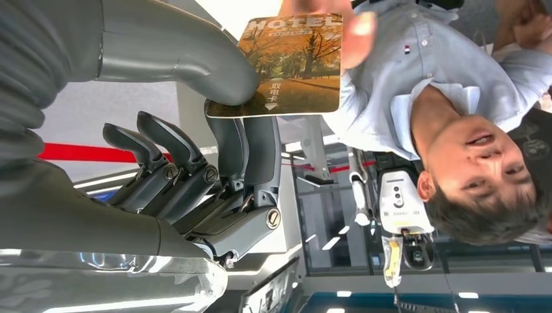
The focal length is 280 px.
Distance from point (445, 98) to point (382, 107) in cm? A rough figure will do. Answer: They're about 14 centimetres apart.
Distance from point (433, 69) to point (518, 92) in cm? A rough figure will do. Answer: They're about 16 centimetres apart.
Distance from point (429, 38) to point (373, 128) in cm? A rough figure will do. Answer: They're about 24 centimetres apart.
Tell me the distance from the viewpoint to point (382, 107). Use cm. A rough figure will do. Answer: That's 59 centimetres.
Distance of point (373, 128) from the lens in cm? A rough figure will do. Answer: The camera is 58 centimetres from point (373, 128).
